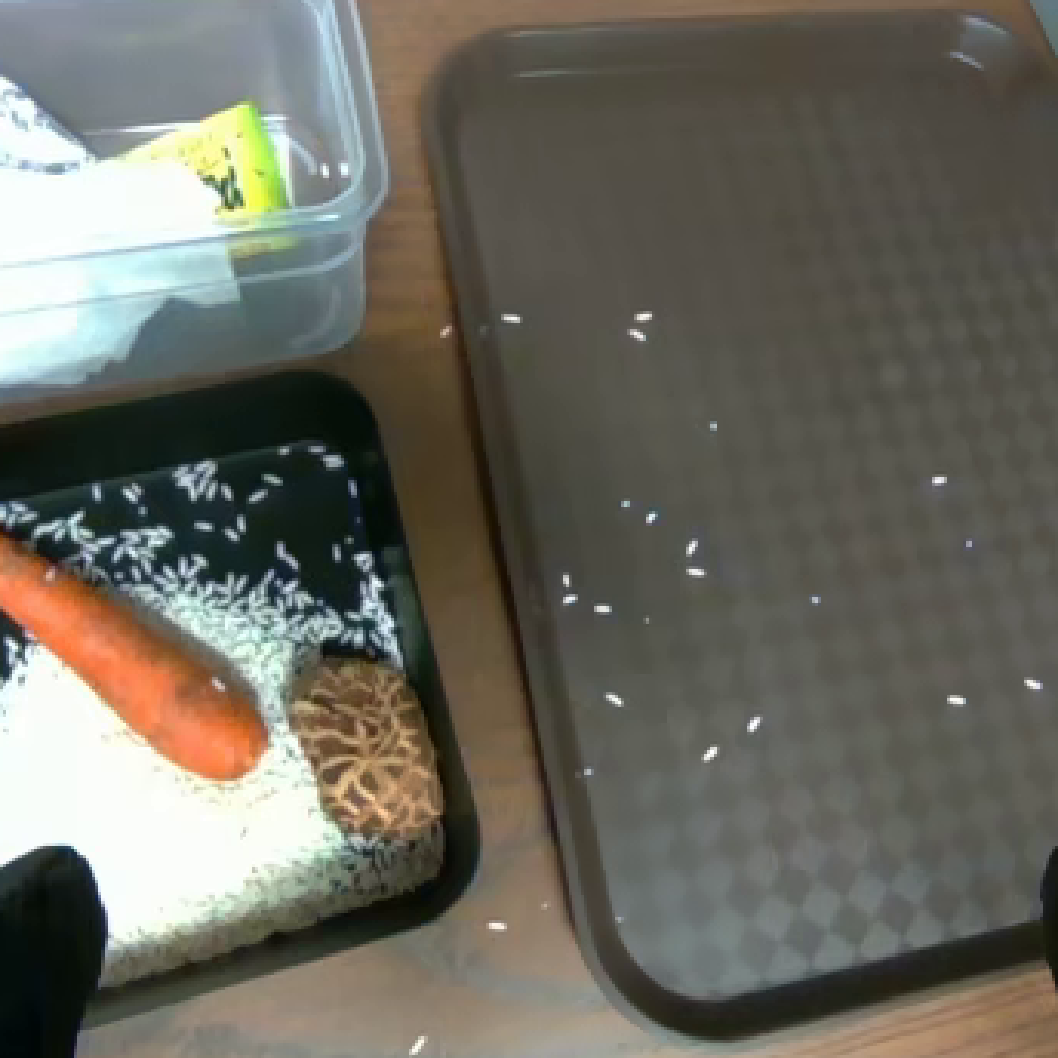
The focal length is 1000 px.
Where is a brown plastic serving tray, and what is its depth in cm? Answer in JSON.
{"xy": [908, 656], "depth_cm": 38.0}
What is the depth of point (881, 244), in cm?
43.7
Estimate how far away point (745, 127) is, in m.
0.45
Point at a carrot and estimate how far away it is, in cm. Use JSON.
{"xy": [149, 678], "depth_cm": 31.0}
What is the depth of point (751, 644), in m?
0.37
